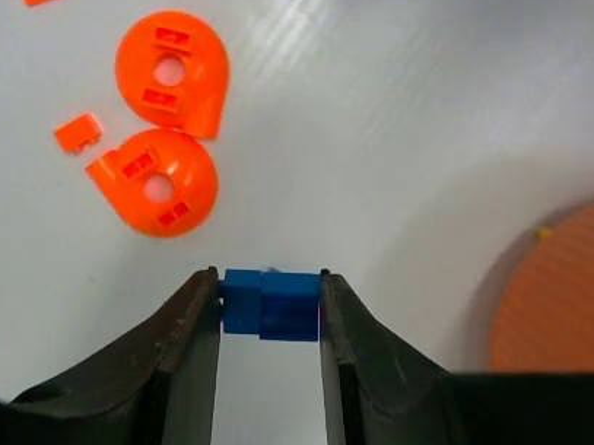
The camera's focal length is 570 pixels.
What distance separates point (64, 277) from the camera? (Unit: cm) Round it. 25 centimetres
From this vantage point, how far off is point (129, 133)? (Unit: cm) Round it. 24 centimetres
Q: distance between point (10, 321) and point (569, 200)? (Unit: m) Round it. 0.26 metres
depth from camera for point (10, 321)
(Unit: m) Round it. 0.25 metres
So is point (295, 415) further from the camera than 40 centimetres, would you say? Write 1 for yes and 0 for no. 0
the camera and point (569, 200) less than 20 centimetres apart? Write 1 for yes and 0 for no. 0
